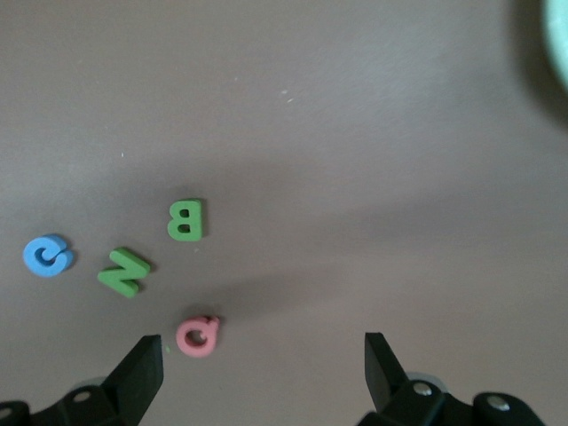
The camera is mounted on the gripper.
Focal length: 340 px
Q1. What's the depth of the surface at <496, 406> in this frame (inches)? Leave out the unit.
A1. 3.7

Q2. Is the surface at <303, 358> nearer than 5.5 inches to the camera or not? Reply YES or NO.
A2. NO

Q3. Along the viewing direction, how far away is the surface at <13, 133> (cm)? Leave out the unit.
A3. 24.9

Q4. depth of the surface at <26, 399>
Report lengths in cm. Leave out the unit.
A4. 29.9

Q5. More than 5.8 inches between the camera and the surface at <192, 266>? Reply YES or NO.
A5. YES

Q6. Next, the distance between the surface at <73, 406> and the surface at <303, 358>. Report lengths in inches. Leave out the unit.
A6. 8.7

